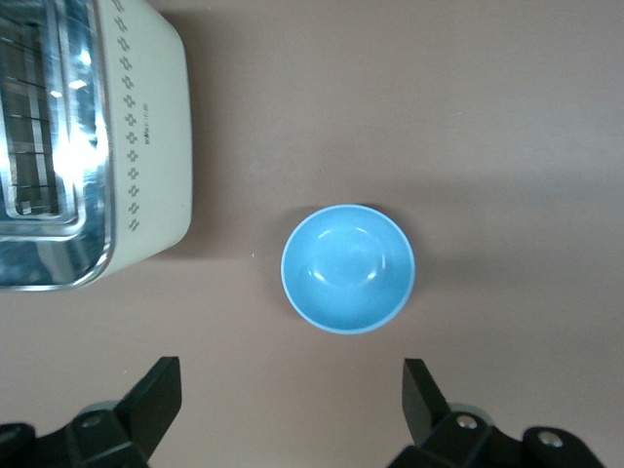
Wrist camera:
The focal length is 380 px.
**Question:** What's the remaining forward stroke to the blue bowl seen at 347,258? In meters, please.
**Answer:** 0.259 m

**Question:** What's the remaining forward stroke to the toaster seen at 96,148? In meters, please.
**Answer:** 0.101 m

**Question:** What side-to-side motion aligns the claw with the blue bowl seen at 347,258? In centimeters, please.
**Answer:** 4.6 cm right

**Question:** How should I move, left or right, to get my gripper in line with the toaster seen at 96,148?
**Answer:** Left

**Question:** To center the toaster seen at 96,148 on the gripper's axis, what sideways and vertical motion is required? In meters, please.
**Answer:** 0.139 m left and 0.115 m up

